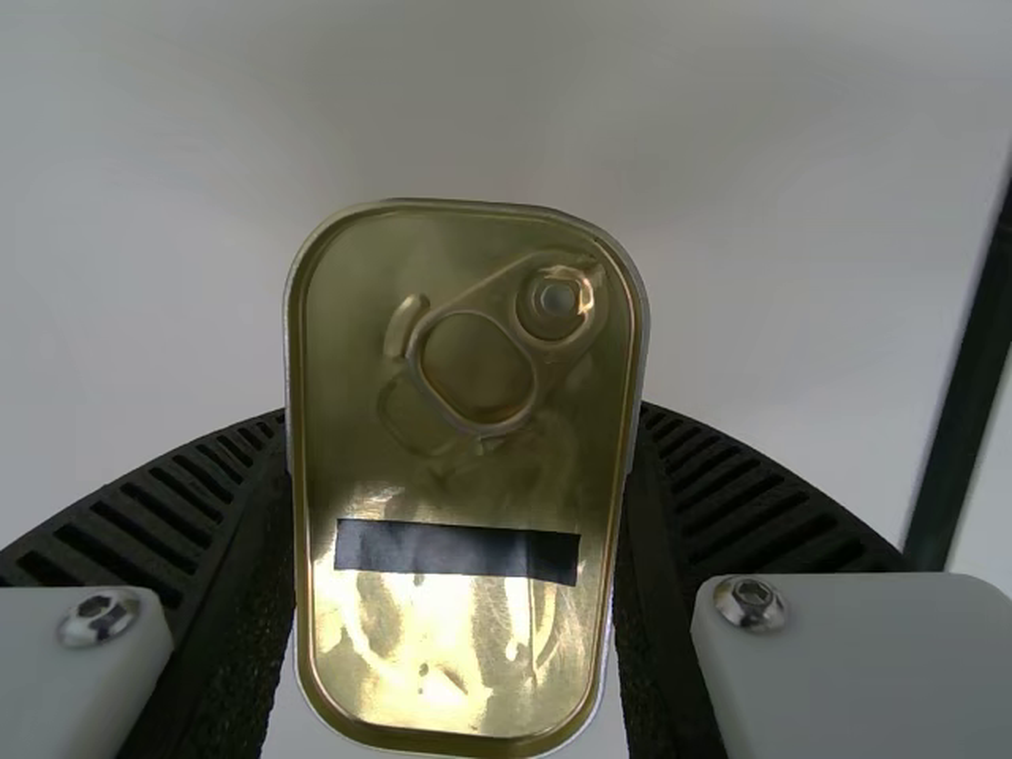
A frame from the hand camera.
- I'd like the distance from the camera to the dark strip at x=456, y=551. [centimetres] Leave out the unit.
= 9.9
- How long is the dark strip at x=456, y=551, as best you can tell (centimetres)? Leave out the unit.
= 3.9
